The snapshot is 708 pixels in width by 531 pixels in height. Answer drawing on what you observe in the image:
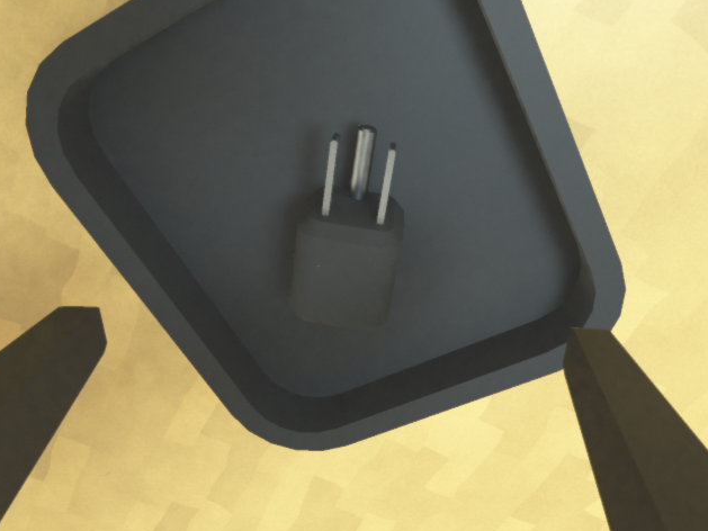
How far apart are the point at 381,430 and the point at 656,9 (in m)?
0.129

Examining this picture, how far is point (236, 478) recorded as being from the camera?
0.737ft

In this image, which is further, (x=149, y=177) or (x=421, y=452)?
(x=421, y=452)

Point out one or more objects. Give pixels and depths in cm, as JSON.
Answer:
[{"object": "charger", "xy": [348, 244], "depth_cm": 14.3}, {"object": "tray", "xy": [243, 161], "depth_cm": 16.5}]

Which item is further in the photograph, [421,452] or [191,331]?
[421,452]

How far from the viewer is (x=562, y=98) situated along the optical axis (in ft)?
0.503

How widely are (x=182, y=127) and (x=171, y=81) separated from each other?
0.011m

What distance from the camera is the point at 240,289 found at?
0.602ft

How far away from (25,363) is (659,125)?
0.476 feet

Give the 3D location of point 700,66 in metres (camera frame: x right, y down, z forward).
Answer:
(0.082, -0.047, 0.147)

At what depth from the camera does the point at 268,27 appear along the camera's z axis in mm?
149

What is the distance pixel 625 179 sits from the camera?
0.162 meters

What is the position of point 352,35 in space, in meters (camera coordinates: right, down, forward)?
(0.000, -0.053, 0.148)

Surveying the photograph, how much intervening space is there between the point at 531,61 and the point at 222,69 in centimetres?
7.2

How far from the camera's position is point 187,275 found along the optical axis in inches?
7.09

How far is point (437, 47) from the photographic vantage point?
0.484 feet

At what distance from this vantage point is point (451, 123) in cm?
15.6
